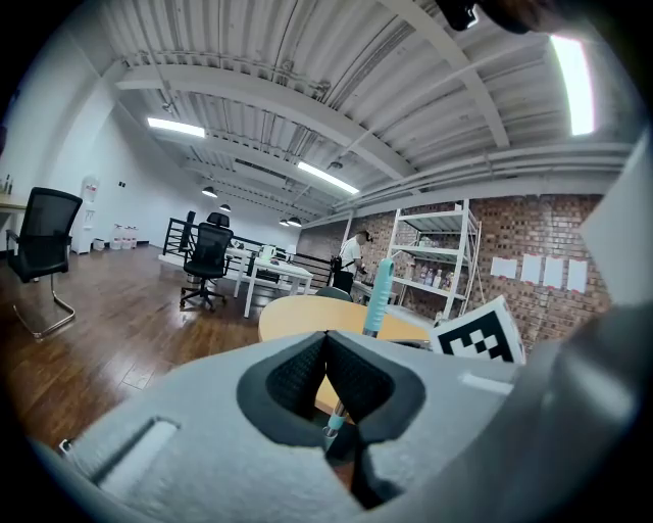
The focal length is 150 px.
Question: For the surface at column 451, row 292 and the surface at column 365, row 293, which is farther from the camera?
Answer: The surface at column 365, row 293.

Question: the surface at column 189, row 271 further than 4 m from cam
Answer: No.

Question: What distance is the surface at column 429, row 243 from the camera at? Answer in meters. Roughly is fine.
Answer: 2.1 m.

